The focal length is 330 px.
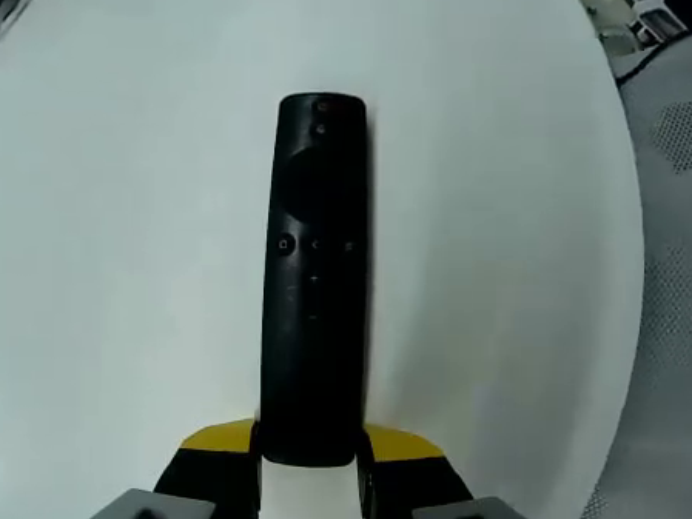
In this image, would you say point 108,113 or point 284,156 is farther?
point 108,113

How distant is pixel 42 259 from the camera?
0.126 m

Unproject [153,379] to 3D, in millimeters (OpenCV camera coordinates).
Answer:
(-87, 56, 123)

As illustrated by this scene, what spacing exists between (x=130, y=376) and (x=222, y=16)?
0.211 m

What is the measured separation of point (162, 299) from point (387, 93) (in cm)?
14.4

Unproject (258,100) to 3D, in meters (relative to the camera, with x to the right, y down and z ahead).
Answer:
(-0.041, -0.078, 0.141)

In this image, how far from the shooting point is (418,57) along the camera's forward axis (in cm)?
14.8

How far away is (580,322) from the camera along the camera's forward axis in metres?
0.134

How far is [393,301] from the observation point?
13.2 cm

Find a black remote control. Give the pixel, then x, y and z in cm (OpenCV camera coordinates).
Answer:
(315, 279), at (-1.1, 0.7, 11.1)

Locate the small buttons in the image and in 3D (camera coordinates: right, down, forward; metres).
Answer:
(312,244), at (-0.012, -0.005, 0.113)

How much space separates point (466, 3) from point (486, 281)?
182 mm

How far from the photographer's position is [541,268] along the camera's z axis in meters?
0.136

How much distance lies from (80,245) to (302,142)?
128mm

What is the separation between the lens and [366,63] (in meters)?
0.146

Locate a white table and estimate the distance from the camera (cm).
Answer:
(85, 251), 12.8 cm

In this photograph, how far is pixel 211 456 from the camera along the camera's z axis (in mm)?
76

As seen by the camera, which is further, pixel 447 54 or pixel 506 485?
pixel 447 54

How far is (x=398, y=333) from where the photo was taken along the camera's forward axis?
0.429 feet
